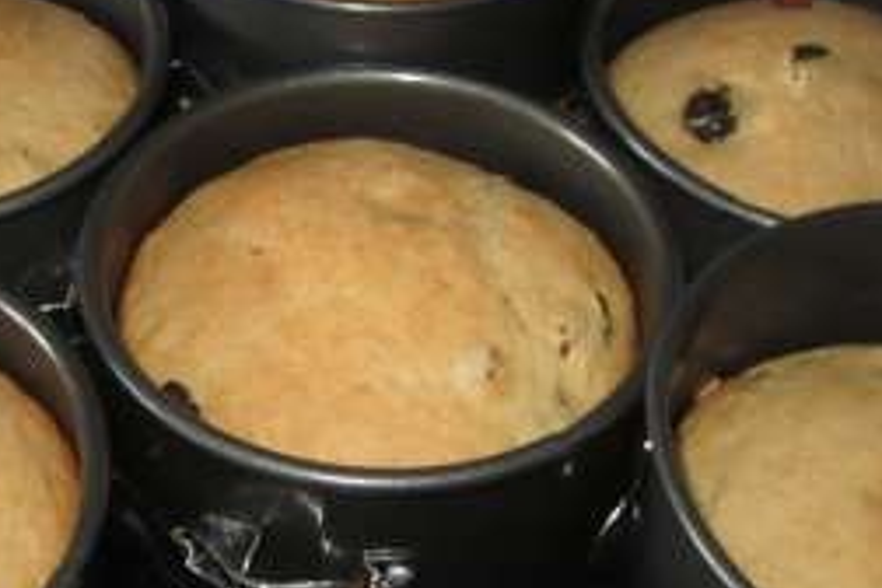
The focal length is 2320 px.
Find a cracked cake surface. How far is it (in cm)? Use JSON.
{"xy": [376, 306], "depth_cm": 43.9}
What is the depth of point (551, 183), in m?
0.474
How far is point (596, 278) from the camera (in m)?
0.455
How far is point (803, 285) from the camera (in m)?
0.440
